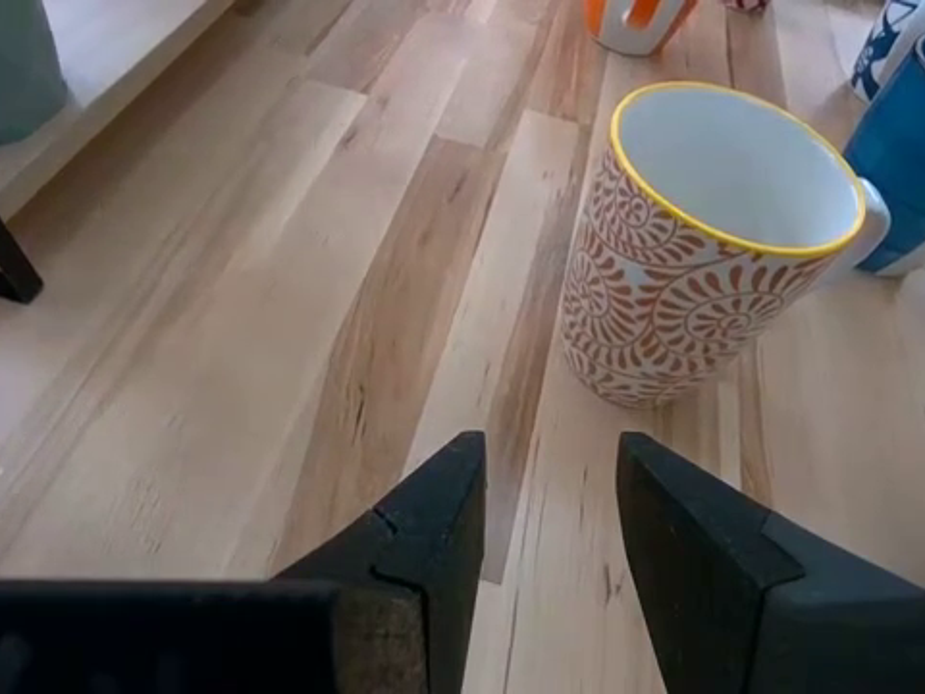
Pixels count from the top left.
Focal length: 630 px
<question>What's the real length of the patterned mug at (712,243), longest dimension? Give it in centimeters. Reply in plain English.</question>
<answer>At its longest, the patterned mug at (712,243) measures roughly 11.9 cm.</answer>
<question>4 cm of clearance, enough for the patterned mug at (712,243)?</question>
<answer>No</answer>
